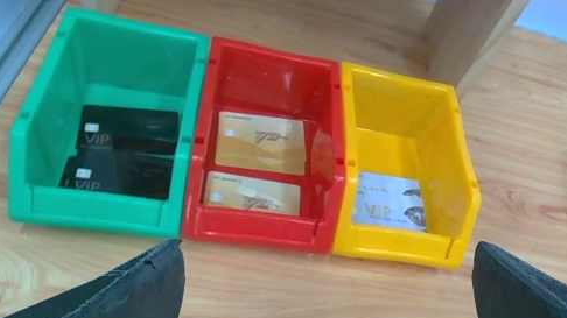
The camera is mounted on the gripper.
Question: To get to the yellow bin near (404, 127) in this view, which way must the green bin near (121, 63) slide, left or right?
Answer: right

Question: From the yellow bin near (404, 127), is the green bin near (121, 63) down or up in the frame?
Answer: up

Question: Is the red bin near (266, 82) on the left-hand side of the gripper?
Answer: yes

